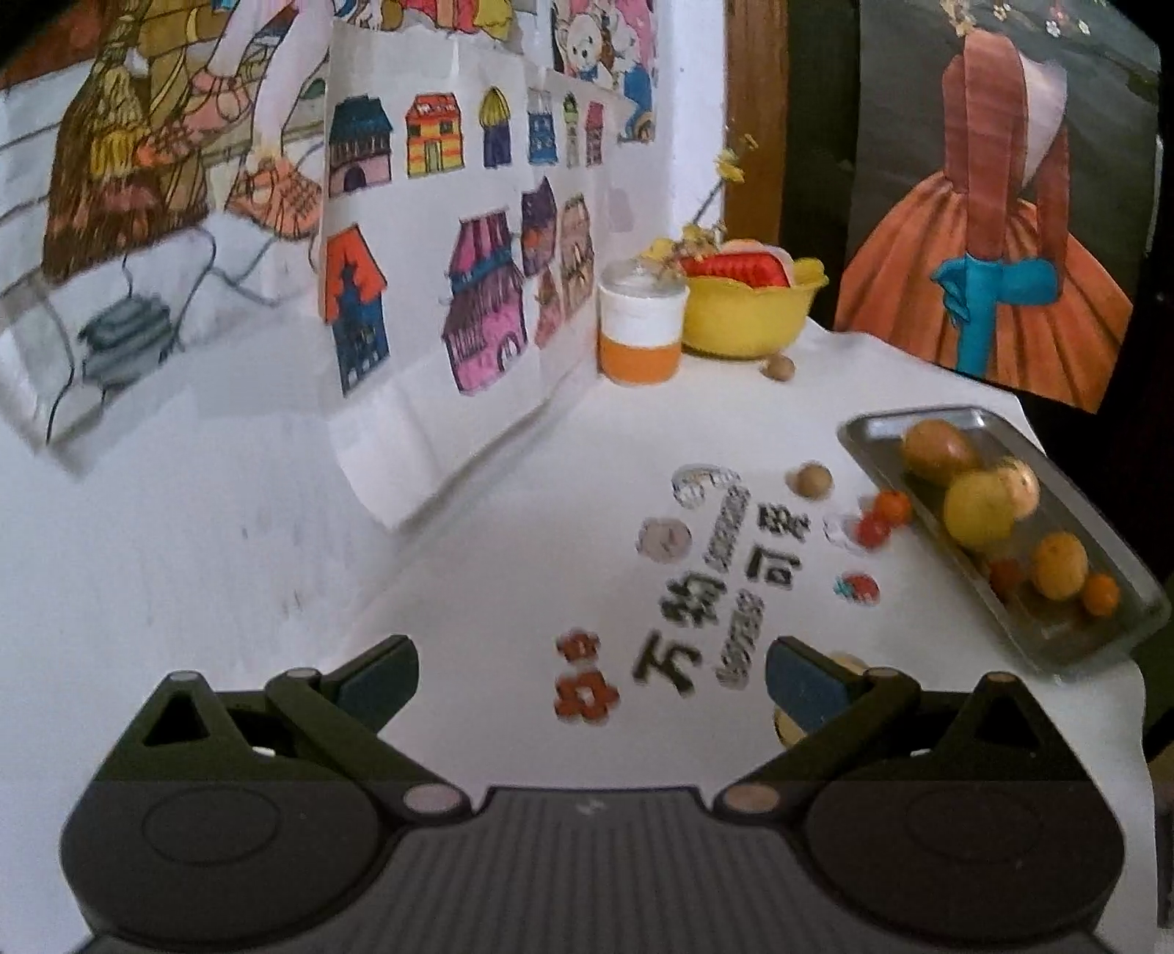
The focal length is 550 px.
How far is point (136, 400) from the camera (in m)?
0.141
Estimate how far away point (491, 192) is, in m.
0.278
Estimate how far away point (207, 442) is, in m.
0.177
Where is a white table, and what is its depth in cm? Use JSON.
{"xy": [489, 599], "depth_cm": 29.8}
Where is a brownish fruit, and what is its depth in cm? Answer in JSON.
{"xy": [936, 448], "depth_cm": 35.6}
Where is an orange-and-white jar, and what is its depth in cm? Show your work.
Location: (643, 331)
Opposite edges: (597, 321), (682, 321)
Size in the image = 682 − 597 = 85 px
Real size ≈ 7.8 cm
Distance from the camera = focal length × real size / size in the image = 550 × 7.8 / 85 = 50.5 cm
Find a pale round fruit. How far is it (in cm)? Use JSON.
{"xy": [1024, 478], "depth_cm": 31.8}
